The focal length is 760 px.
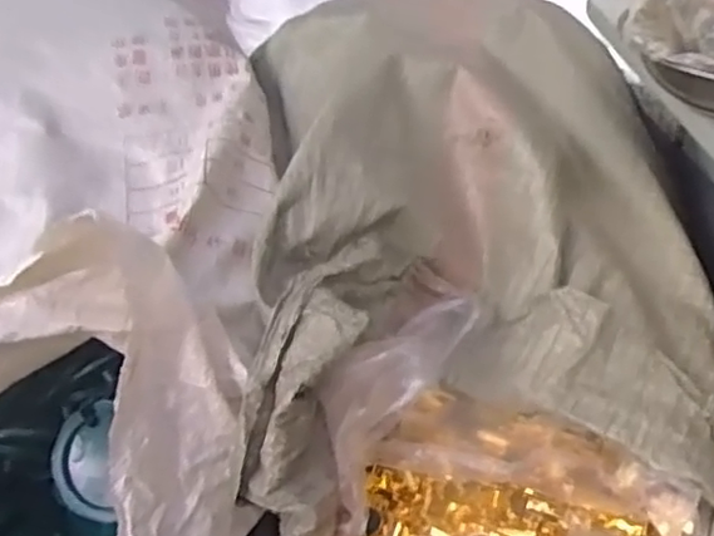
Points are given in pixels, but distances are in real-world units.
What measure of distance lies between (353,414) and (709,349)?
0.286 metres

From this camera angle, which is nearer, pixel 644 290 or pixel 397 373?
pixel 397 373

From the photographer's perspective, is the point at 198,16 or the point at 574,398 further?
the point at 198,16

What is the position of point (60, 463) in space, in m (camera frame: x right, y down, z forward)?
(-0.196, 0.131, 0.505)

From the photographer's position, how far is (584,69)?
2.572 ft

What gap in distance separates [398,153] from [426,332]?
0.485ft

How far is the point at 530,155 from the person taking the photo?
0.603 metres

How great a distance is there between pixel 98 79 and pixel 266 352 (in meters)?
0.445

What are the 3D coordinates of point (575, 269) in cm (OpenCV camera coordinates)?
(16.9, 0.2, 58.7)

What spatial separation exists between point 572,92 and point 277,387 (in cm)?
47.0

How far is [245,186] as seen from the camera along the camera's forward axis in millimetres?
723

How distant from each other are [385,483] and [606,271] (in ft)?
0.768

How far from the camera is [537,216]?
1.942ft

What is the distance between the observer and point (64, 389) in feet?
1.867

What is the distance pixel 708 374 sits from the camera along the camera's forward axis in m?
0.546

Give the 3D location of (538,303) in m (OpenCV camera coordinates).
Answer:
(0.131, 0.026, 0.546)

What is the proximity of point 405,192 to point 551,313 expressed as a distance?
14.8 centimetres

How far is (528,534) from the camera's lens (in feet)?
1.590

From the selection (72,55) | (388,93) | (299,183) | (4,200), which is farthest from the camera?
(72,55)

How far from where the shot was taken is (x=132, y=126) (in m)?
0.775

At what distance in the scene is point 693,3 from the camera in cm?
54.1

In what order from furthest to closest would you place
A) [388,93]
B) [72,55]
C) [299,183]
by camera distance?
[72,55] → [388,93] → [299,183]
